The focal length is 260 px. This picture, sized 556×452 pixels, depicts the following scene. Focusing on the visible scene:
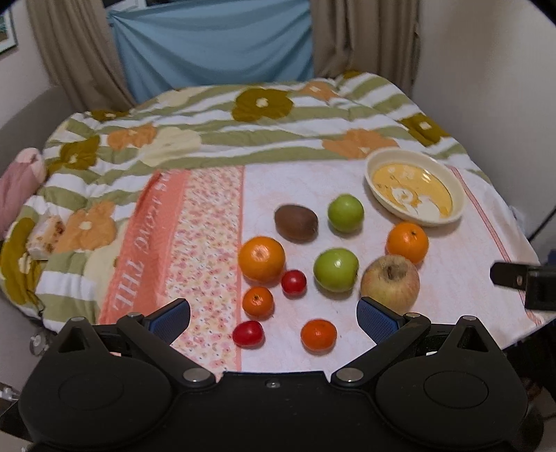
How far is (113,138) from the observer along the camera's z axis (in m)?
0.873

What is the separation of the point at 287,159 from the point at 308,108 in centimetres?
29.1

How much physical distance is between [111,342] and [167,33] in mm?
1642

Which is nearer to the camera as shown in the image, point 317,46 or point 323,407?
point 323,407

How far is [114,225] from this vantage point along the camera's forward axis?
26.63 inches

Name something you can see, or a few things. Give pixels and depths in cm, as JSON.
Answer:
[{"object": "cherry tomato", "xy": [247, 333], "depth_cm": 26.9}, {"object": "small mandarin", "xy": [319, 335], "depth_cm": 25.5}, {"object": "bowl", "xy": [455, 195], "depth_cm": 38.5}]

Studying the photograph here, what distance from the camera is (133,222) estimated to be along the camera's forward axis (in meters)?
0.352

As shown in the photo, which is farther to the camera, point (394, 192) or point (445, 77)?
point (445, 77)

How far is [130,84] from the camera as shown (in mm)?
1221

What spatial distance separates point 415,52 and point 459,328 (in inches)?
64.58

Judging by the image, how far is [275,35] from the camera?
1.141 m

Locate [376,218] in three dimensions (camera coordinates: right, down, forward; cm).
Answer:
(16.2, -3.7, 38.5)

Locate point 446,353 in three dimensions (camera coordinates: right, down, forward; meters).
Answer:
(0.054, 0.035, 0.062)

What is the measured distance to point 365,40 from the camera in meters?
0.965

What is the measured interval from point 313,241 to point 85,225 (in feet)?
2.357

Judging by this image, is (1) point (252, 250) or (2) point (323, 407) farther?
(1) point (252, 250)

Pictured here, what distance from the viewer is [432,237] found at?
35.5 centimetres

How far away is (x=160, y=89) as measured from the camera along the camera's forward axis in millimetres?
1302
